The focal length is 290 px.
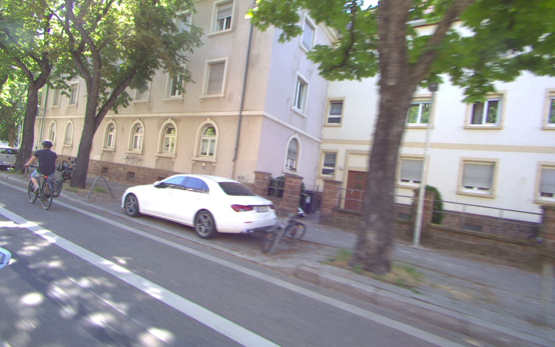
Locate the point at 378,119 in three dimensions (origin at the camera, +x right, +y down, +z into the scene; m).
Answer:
(1.81, -1.08, 5.19)

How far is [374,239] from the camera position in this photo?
198 inches

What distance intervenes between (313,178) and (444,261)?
10316 mm

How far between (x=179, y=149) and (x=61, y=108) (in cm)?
1532

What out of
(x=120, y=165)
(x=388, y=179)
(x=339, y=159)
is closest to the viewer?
(x=388, y=179)

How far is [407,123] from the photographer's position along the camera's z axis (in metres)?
5.08

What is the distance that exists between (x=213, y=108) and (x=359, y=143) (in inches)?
319

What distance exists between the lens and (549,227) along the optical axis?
7.13 meters

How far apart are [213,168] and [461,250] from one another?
1023cm

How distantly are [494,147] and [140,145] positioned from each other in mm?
18139

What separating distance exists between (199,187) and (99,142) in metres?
16.0

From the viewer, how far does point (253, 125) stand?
489 inches

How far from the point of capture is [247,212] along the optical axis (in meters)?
6.62

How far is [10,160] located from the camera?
17309 mm

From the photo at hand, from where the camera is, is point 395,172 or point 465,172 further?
point 465,172

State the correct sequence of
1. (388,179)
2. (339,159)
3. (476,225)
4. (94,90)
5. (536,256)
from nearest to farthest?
(388,179)
(536,256)
(94,90)
(476,225)
(339,159)

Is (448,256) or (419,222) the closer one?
(448,256)

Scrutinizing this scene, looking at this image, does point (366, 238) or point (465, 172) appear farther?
point (465, 172)

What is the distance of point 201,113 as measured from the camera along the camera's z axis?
14.2 meters

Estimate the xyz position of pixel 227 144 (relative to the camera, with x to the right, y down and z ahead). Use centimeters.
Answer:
(-236, -165, 1316)

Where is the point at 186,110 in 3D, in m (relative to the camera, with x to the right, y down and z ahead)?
(-4.82, -3.57, 14.88)

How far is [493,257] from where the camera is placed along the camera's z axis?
300 inches

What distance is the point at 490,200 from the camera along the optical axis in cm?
1266
